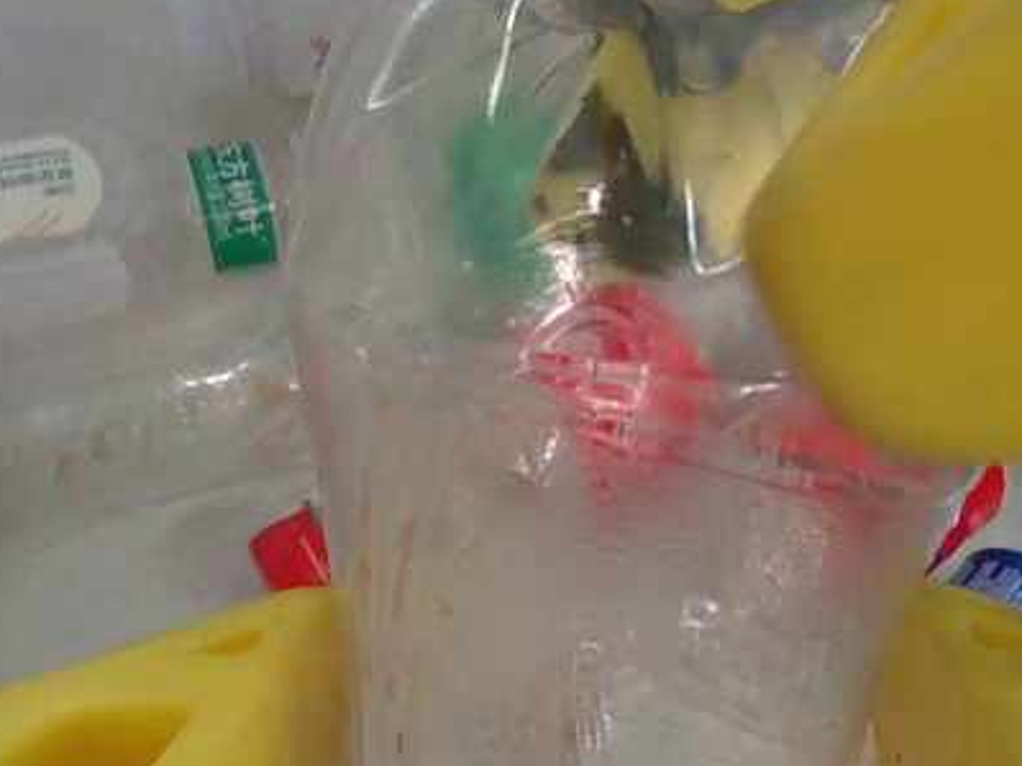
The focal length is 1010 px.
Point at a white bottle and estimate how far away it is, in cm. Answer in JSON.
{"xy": [147, 216], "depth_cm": 28.2}
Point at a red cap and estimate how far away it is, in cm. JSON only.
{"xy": [290, 549], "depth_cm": 25.5}
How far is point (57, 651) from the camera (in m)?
0.270
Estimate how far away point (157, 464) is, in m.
0.299
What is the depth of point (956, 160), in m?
0.043
